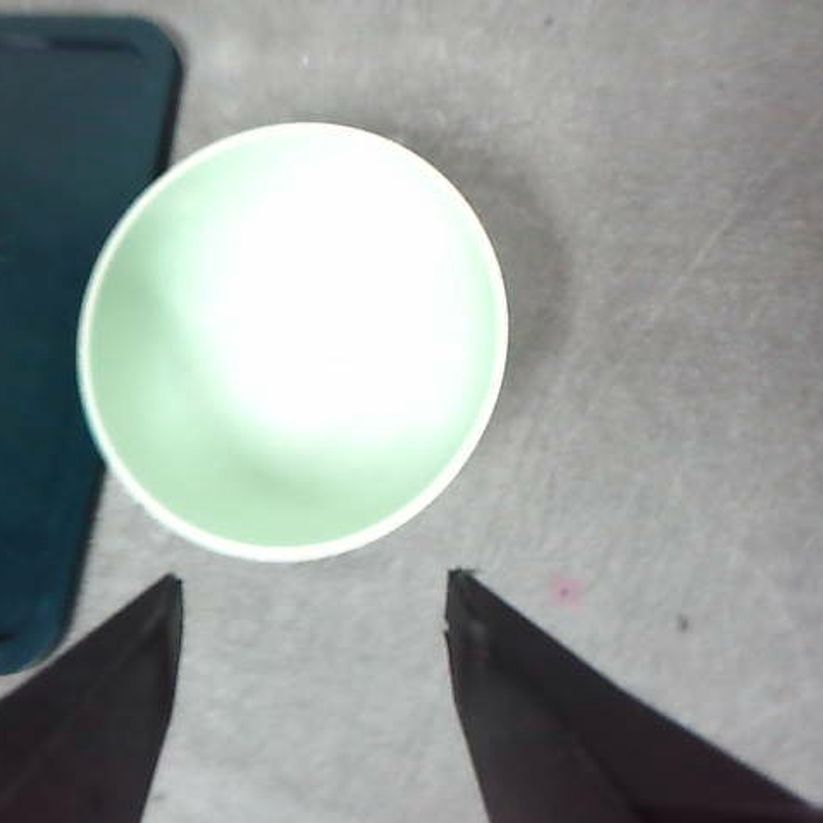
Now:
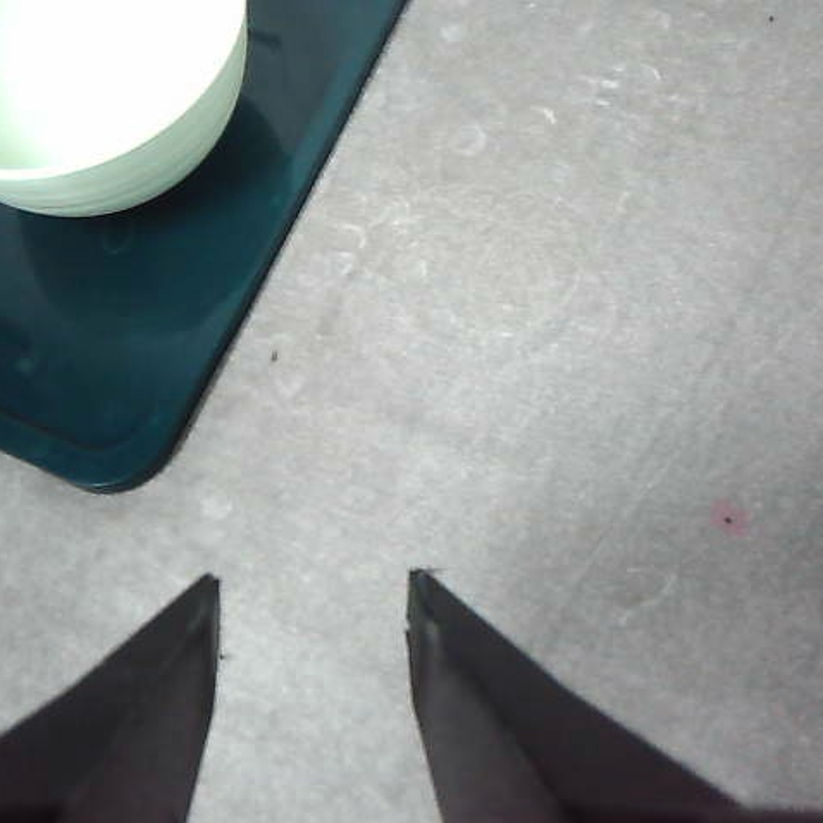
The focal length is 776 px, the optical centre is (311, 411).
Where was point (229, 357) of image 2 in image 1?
[97, 517]
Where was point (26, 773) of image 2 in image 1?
on the gripper
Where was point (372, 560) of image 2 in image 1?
[259, 687]
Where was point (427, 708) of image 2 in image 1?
on the gripper
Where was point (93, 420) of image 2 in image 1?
out of view
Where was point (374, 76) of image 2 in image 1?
hidden
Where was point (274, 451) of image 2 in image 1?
hidden
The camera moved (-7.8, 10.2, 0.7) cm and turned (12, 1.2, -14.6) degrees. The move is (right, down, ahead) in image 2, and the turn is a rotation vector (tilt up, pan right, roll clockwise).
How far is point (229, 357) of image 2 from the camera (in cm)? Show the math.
Match in image 1: (97, 517)
Lens distortion: small
Without the rotation = (97, 517) rotated by (-12, -1.2, 14.6) degrees = (27, 625)
Disparity in y = 625 - 357 = 268 px
Pixels from centre = 625 - 411 = 214 px
Depth = (focal length · move down - pixels from centre · move ahead) / disparity = (776 · 10.2 - 214 · 0.7) / 268 = (7915.2 - 149.8) / 268 = 7765.4 / 268 = 29.0 cm
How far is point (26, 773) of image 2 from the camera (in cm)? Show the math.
Match in image 1: it moves with the camera, so can't triangulate
Depth by eye ≈ 7.2 cm
